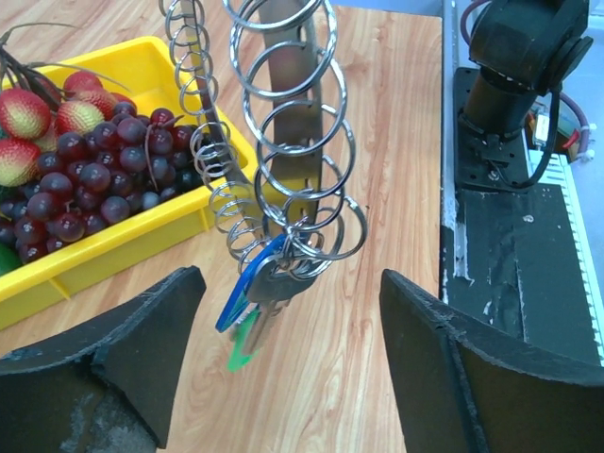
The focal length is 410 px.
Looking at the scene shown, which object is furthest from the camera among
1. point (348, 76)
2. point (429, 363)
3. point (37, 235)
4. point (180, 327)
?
point (348, 76)

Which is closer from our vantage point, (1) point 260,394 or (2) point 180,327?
(2) point 180,327

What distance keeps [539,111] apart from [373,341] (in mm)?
345

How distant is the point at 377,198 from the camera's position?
403 mm

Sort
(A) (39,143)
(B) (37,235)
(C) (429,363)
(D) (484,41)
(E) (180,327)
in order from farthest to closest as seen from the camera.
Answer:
(D) (484,41) → (A) (39,143) → (B) (37,235) → (E) (180,327) → (C) (429,363)

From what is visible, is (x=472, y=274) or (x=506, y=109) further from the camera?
(x=506, y=109)

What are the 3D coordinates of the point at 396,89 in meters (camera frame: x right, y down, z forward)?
(0.116, -0.169, 0.507)

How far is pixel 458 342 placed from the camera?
0.277 ft

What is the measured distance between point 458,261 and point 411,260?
4.0 cm

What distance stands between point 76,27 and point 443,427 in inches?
26.67

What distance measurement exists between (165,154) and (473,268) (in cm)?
27.9

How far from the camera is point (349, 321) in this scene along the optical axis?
1.076ft

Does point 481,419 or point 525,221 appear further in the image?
point 525,221

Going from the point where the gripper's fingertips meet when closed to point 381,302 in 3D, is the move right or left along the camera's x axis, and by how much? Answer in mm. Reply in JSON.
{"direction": "right", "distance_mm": 35}

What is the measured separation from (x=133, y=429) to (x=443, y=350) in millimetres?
72

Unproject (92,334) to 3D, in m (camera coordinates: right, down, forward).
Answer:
(-0.045, 0.023, 0.085)

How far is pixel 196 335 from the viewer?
316mm

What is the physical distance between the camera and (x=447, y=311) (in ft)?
0.345

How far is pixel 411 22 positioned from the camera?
601mm

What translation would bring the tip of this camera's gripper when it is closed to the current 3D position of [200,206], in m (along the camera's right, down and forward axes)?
(-0.075, -0.035, 0.173)

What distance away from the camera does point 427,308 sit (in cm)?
10.7

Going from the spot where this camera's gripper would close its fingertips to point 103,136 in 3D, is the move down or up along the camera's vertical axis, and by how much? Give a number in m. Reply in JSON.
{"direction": "up", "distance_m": 0.087}

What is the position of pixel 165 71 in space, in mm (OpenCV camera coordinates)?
(-150, -171, 444)

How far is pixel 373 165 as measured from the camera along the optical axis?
1.410 feet

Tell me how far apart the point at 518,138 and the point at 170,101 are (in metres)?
0.392

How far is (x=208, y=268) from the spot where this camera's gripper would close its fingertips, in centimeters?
21.7

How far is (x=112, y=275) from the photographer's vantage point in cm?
34.3
